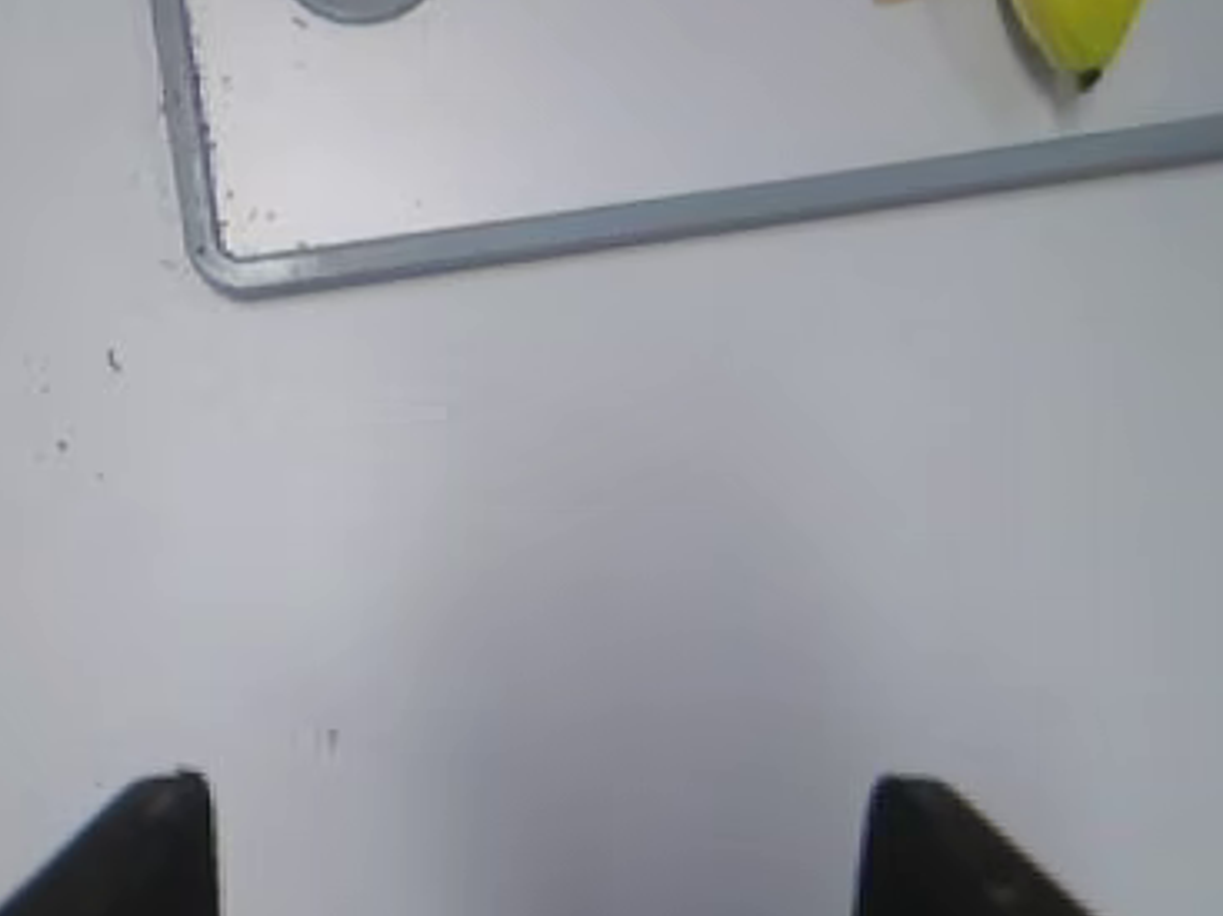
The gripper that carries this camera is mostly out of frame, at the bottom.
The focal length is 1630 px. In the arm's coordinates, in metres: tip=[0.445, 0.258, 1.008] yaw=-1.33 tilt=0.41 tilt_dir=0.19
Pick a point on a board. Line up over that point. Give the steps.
Board: pixel (531, 121)
Spot straight below the gripper: (497, 674)
Offset right in the picture: about 0.007 m
Offset up in the picture: about 0.123 m
Picture right, in the arm's axes = (cos(yaw), sin(yaw)) = (cos(-1.33), sin(-1.33)) = (0.238, -0.971)
Picture up, in the arm's axes = (-sin(yaw), cos(yaw)) = (0.971, 0.238)
Move = offset right * picture right + offset up * picture up = 0.007 * (0.238, -0.971) + 0.123 * (0.971, 0.238) = (0.121, 0.022) m
Target = tip + move = (0.445, 0.258) + (0.121, 0.022) = (0.566, 0.280) m
Length of the move = sqrt(0.121^2 + 0.022^2) = 0.123 m
Lined up already (within 0.02 m)? 0.123 >= 0.02, so no
